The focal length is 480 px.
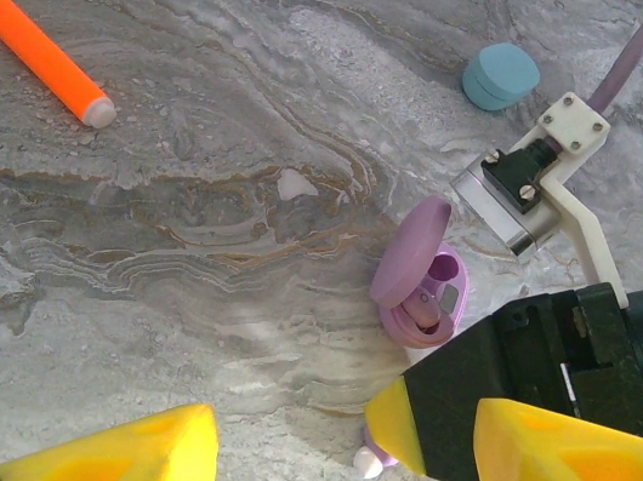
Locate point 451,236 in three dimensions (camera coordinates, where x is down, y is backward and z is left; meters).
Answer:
(-0.002, -0.276, -0.076)

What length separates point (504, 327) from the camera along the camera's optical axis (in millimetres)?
161

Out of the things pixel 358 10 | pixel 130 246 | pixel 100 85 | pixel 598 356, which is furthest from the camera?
pixel 358 10

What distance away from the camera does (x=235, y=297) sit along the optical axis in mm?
210

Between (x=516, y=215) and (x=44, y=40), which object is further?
(x=44, y=40)

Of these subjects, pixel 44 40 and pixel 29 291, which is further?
pixel 44 40

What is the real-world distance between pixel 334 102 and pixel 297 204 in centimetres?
7.6

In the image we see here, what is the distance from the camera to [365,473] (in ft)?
0.654

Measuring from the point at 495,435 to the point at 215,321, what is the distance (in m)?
0.143

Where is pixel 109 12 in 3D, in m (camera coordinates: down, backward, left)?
(-0.115, -0.243, 0.107)

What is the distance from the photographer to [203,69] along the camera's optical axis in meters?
0.252

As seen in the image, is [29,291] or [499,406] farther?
[29,291]

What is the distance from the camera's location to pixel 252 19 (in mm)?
281

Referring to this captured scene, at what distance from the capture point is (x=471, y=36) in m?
0.368

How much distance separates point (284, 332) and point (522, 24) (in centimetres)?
35.7

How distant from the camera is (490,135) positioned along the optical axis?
32.9cm

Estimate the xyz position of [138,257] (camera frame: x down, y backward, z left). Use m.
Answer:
(0.007, -0.201, 0.076)

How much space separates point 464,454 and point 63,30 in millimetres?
252

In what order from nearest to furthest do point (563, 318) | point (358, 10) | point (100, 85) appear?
point (563, 318)
point (100, 85)
point (358, 10)

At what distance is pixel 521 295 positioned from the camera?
280 millimetres

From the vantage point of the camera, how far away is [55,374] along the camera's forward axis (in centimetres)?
17.2

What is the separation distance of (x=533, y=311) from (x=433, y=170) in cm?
15.0
